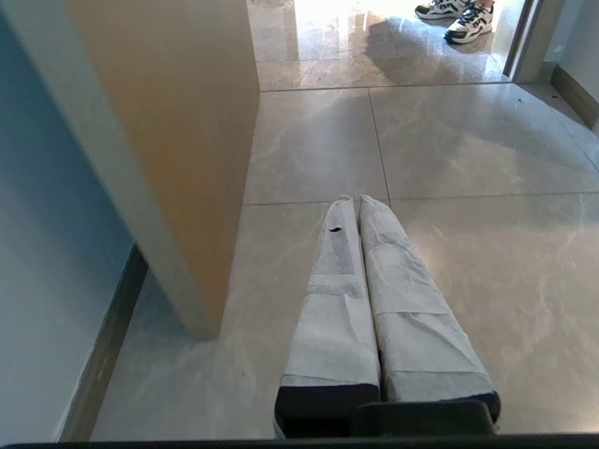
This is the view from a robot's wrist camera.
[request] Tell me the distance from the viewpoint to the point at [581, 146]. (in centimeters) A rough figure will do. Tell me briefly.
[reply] From where the picture was taken, the point at [581, 146] is about 119 cm away.
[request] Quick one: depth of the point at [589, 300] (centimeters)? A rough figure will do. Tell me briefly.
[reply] The point at [589, 300] appears at a camera distance of 82 cm.
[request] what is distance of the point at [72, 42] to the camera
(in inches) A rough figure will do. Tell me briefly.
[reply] Seen from the camera, the point at [72, 42] lies at a depth of 16 in.
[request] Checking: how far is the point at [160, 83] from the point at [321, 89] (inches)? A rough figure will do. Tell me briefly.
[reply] Straight-line distance, the point at [160, 83] to the point at [321, 89]: 41 in.
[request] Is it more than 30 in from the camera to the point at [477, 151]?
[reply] Yes
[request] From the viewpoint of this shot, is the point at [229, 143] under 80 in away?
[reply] Yes
